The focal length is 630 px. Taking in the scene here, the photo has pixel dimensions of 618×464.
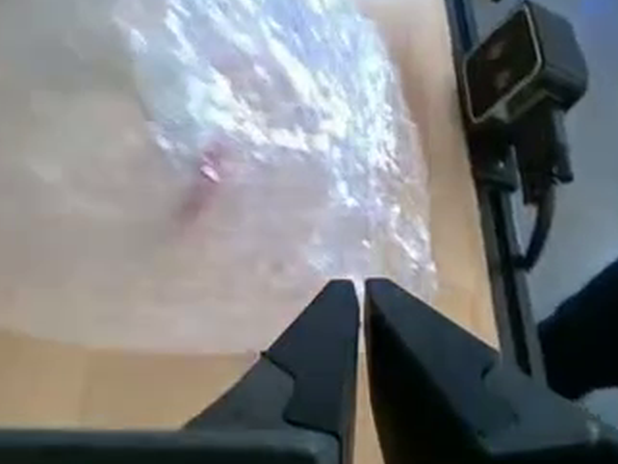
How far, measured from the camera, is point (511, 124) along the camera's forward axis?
268 mm

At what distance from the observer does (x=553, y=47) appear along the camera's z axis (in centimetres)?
25.7

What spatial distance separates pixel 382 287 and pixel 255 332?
0.097 metres

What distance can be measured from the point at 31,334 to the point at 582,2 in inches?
87.30

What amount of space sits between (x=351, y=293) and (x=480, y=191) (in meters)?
0.192

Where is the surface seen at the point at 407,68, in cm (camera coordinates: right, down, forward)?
(4.7, -7.9, 29.7)

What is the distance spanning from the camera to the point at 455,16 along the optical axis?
33.9 cm

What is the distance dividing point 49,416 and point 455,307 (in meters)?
0.144

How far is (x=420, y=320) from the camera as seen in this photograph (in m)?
0.084

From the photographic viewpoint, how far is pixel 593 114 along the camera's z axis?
5.568ft

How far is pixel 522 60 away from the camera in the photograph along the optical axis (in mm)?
260

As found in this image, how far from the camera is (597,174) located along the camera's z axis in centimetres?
156.3

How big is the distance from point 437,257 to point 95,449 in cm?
21.7

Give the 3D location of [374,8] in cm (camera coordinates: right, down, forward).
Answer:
(3.3, -11.3, 31.2)

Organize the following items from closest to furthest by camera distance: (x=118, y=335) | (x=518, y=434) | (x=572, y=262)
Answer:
(x=518, y=434) → (x=118, y=335) → (x=572, y=262)

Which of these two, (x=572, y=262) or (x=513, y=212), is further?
(x=572, y=262)

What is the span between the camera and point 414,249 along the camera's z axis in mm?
235

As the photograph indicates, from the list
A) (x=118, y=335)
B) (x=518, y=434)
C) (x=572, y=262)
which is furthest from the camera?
(x=572, y=262)

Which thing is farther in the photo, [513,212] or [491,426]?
[513,212]

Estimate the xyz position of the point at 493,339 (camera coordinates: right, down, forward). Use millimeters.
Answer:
(68, 39, 235)

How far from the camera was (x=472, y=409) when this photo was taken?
2.45 inches
